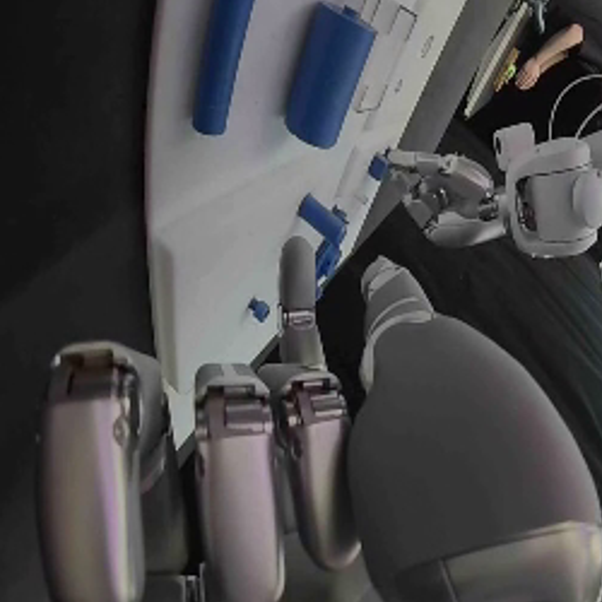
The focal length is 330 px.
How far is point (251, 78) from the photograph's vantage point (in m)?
0.143

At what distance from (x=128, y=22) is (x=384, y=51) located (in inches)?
6.54

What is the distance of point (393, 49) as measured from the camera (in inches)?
7.95

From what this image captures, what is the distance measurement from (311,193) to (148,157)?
143 millimetres

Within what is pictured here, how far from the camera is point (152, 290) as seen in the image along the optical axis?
0.166m

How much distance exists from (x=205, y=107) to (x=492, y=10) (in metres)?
0.619

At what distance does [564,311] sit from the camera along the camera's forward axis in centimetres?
157.1

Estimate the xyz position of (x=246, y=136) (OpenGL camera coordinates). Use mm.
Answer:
(-30, 69, -165)

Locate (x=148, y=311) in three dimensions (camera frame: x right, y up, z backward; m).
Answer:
(-0.089, -0.004, -0.179)

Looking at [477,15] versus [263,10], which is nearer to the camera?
[263,10]

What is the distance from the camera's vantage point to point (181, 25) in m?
0.099

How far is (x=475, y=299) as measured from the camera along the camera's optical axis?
4.408 ft

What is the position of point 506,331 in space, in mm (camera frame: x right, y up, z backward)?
(953, -105, -1306)

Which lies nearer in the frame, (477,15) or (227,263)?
(227,263)

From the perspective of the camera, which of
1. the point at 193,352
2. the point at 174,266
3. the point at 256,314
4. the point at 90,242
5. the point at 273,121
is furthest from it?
the point at 256,314

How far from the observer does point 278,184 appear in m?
0.200

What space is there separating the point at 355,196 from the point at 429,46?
16.1 cm

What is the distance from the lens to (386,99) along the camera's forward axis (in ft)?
0.915

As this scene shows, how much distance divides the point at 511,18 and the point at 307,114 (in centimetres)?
174.0

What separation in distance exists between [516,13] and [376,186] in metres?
1.526

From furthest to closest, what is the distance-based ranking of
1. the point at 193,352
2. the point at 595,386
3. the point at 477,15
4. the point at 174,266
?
the point at 595,386
the point at 477,15
the point at 193,352
the point at 174,266

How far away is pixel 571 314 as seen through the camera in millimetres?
1593

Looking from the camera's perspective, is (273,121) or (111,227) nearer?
(111,227)
